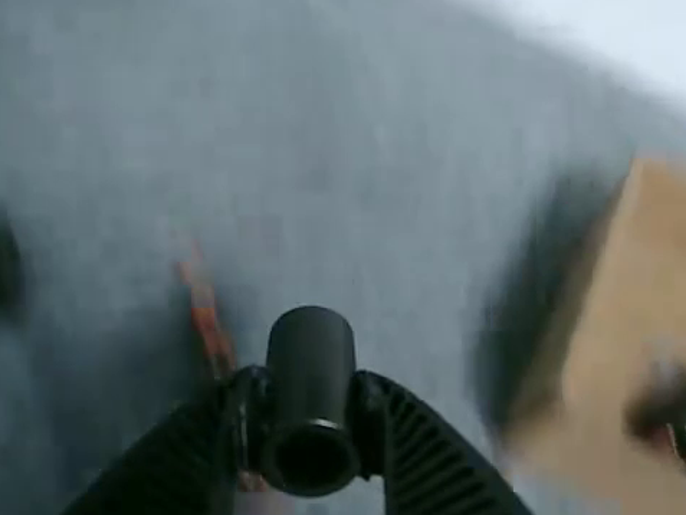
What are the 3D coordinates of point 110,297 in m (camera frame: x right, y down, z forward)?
(-0.076, 0.013, 0.213)

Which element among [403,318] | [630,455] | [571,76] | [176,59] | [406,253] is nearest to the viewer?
[630,455]

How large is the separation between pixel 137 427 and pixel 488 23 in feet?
1.127

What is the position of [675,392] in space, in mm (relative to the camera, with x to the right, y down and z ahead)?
(126, 51, 247)

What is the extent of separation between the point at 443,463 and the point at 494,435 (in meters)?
0.126

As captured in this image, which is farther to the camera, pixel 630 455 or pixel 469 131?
pixel 469 131

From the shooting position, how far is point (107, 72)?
11.37 inches

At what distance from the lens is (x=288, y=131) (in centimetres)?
29.4

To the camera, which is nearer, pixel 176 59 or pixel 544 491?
pixel 544 491

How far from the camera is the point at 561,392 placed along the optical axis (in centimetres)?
18.5

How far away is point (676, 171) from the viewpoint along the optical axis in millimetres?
281

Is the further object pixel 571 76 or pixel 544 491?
pixel 571 76

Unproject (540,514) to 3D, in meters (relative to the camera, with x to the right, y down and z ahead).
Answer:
(0.062, 0.081, 0.204)

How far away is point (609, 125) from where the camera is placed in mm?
374

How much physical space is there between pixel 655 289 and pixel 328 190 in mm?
149

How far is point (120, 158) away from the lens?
10.02 inches

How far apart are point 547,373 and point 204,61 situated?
214 mm

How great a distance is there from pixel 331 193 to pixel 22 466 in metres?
0.153

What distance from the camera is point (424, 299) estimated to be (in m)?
0.247

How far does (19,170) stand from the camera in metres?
0.238

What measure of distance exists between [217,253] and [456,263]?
0.317ft

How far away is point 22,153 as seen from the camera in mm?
244

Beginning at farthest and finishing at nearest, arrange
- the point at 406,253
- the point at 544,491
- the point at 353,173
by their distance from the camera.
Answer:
the point at 353,173 → the point at 406,253 → the point at 544,491
